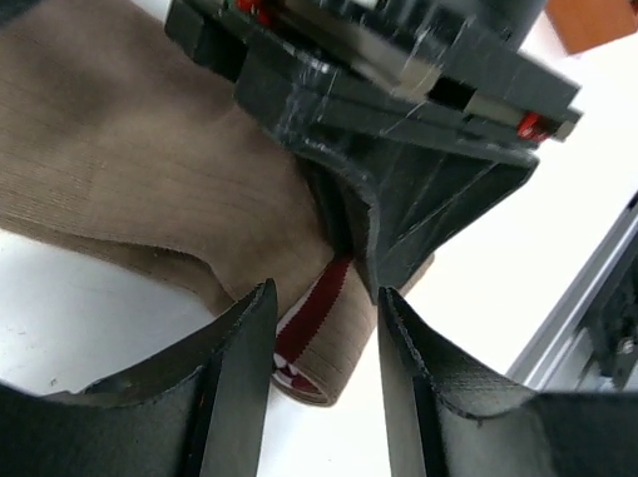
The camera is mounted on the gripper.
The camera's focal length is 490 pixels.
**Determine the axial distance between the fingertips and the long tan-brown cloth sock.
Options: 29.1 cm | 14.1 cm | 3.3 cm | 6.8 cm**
3.3 cm

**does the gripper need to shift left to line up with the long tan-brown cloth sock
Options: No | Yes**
Yes

